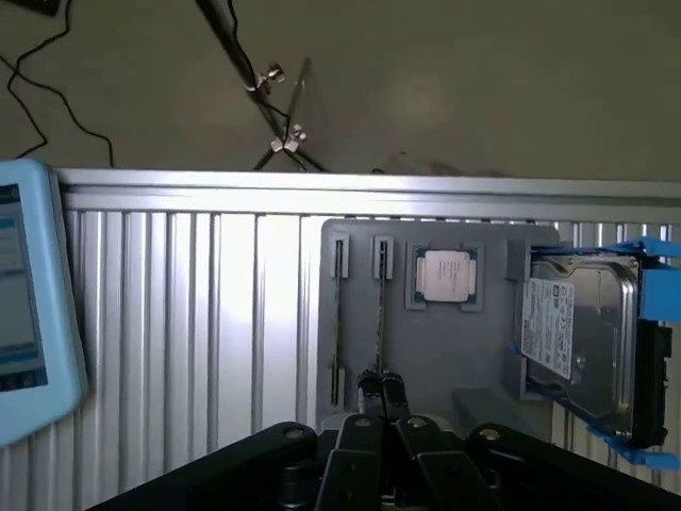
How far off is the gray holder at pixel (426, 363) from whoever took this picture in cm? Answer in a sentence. It's roughly 35.9 cm from the lens.
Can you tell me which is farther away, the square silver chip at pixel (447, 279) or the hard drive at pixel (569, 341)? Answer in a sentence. The square silver chip lies farther out.
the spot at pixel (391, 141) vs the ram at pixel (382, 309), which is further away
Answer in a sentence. The spot at pixel (391, 141) is further.
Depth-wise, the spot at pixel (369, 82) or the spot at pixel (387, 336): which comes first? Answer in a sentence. That's the spot at pixel (387, 336).
